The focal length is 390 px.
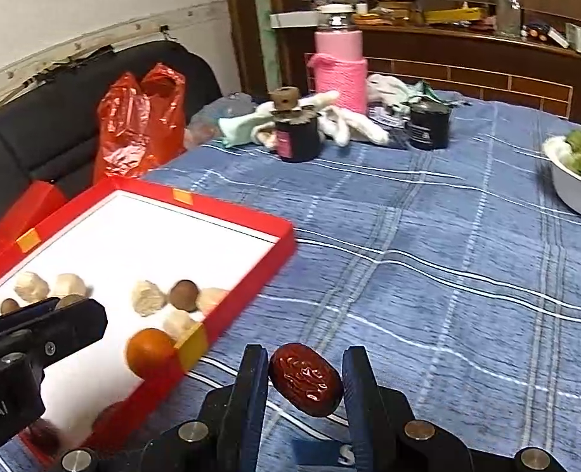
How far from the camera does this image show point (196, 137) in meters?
1.121

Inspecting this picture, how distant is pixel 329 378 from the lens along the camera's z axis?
113mm

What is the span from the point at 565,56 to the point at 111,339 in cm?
126.0

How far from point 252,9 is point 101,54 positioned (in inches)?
28.16

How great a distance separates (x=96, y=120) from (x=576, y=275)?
1.354 m

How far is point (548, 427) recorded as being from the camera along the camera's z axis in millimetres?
171

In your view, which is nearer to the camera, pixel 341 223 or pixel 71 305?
pixel 71 305

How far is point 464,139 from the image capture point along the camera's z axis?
19.33 inches

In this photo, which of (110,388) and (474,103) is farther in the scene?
(474,103)

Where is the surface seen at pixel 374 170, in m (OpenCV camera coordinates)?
(0.096, -0.075, 0.440)

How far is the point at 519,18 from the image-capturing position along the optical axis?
90.7 cm

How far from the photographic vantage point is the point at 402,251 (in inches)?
12.45

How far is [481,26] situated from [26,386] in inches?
55.29

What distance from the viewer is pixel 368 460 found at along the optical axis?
7.1 cm

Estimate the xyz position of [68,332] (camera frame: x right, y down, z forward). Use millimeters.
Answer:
(-91, 38, 138)

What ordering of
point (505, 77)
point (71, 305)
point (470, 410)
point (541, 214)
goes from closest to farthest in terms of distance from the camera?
point (71, 305)
point (470, 410)
point (541, 214)
point (505, 77)

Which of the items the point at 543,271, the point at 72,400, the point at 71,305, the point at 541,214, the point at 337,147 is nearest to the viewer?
the point at 71,305

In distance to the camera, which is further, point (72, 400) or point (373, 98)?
point (373, 98)

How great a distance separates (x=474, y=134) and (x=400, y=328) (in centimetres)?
37.4

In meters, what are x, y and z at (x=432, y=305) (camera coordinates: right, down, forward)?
(0.102, 0.050, 0.266)

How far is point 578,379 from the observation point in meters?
0.192

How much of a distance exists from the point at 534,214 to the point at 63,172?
1.242m

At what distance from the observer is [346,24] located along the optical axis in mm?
506
